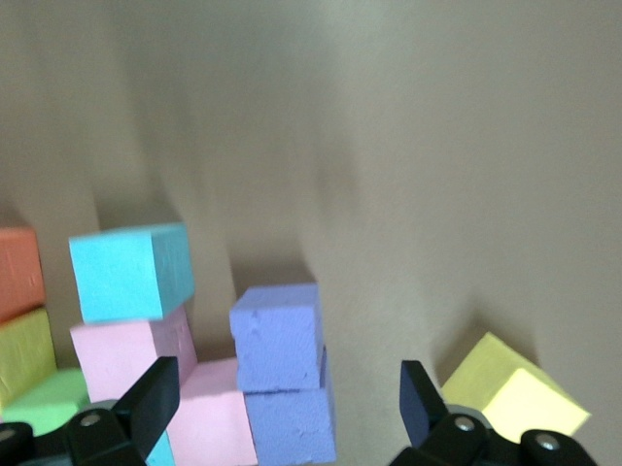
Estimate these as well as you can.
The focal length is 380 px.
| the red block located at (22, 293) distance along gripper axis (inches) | 5 |
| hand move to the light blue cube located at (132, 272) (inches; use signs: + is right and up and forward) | -4, +1, +4 |
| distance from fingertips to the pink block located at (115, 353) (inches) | 7 |
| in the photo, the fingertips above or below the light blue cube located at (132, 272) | below |
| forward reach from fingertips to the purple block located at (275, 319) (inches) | 3 |
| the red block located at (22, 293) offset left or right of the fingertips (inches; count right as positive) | -9 |
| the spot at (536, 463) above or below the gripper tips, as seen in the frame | below |
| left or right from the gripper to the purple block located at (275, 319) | left |
